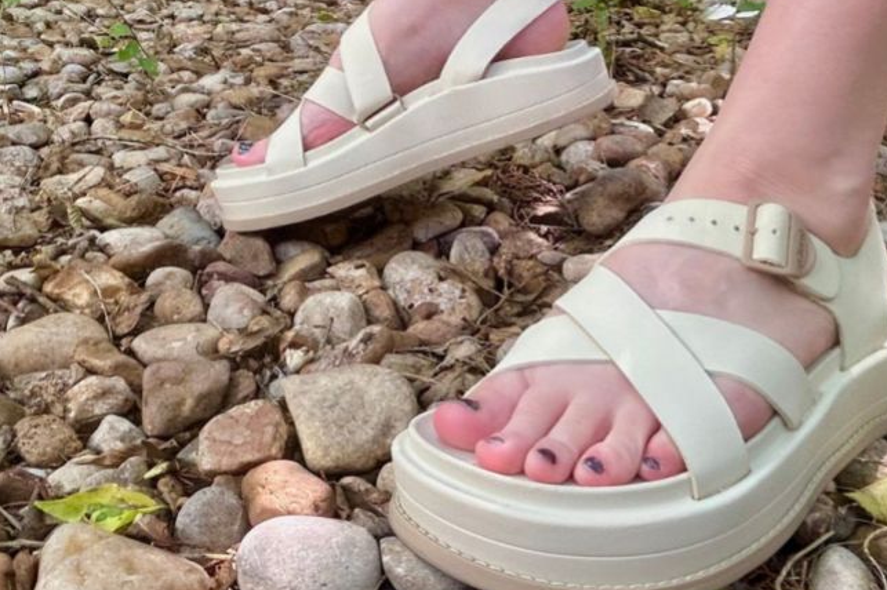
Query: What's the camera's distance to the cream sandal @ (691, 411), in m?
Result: Roughly 0.60 metres.
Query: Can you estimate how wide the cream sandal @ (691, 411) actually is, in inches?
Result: Roughly 5 inches.
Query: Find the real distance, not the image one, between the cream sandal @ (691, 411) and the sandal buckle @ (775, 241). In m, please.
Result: Roughly 0.08 metres.
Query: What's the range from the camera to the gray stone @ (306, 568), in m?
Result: Roughly 0.60 metres.
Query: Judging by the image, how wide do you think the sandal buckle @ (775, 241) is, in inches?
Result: Roughly 1 inch.
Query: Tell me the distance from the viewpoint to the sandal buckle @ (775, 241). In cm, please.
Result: Roughly 63 centimetres.
